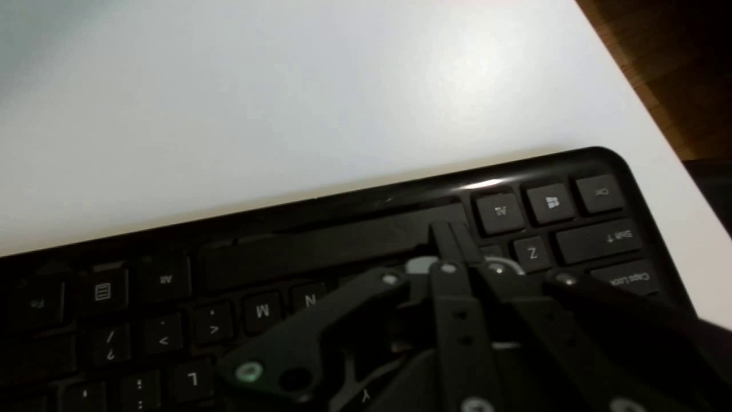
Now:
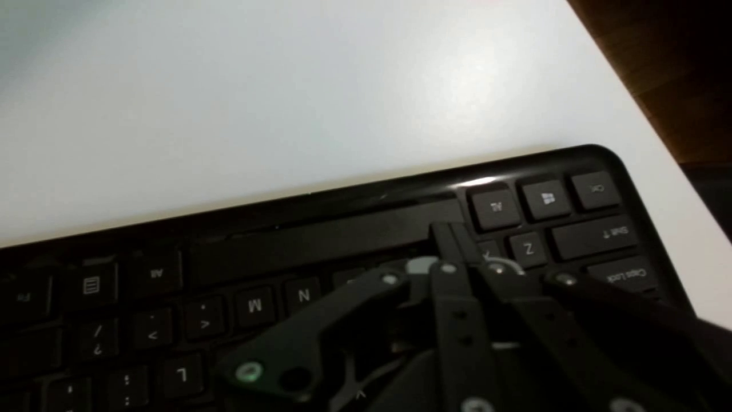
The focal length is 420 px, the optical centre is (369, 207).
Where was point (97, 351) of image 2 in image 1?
[110, 356]
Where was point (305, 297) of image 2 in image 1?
[311, 302]
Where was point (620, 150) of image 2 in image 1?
[625, 152]
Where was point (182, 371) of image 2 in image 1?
[192, 375]
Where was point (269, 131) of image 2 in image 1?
[274, 135]
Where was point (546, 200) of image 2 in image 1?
[551, 204]
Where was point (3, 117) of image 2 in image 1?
[11, 122]
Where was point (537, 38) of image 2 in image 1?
[542, 37]
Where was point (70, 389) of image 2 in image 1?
[84, 393]
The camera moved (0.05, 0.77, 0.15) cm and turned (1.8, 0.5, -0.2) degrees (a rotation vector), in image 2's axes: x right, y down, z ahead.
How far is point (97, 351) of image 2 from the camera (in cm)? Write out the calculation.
In image 1: (110, 356)
Lens distortion: small
Without the rotation = (110, 356) rotated by (-1.8, -0.5, 0.2) degrees = (101, 371)
Shift in y = 371 - 351 = 20 px
Pixels from centre = 371 - 207 = 164 px
Depth = (focal length * move down - pixels from centre * move ahead) / shift = (420 * 0.77 - 164 * 0.15) / 20 = (323.4 - 24.6) / 20 = 298.8 / 20 = 14.9 cm
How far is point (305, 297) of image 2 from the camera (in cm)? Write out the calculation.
In image 1: (311, 302)
Lens distortion: small
Without the rotation = (311, 302) rotated by (-1.8, -0.5, 0.2) degrees = (306, 316)
Shift in y = 316 - 297 = 19 px
Pixels from centre = 316 - 207 = 109 px
Depth = (focal length * move down - pixels from centre * move ahead) / shift = (420 * 0.77 - 109 * 0.15) / 19 = (323.4 - 16.35) / 19 = 307.05 / 19 = 16.2 cm
